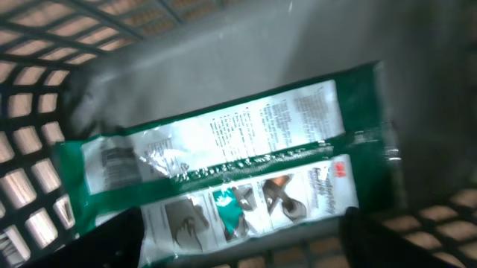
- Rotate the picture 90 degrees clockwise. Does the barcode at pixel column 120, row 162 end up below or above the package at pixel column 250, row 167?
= above
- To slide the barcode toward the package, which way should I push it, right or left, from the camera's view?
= right
